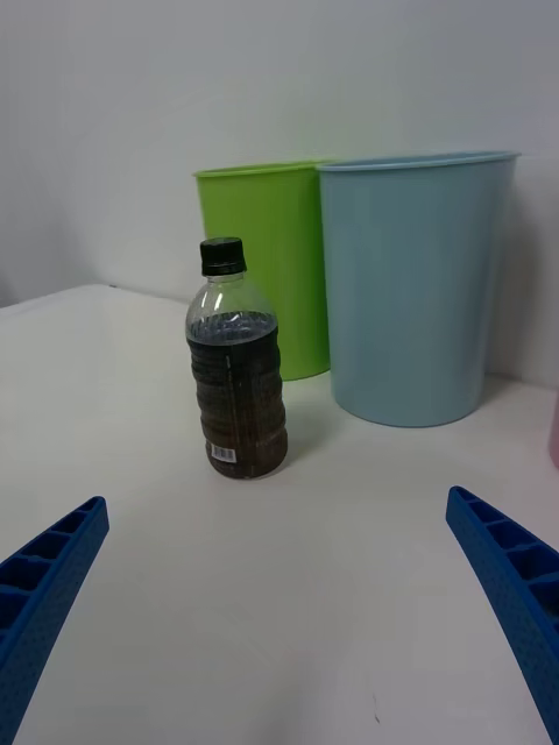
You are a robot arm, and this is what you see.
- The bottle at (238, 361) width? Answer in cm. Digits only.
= 6.5
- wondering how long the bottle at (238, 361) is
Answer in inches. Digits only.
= 7.3
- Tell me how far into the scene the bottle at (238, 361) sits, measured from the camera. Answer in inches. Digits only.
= 12.6
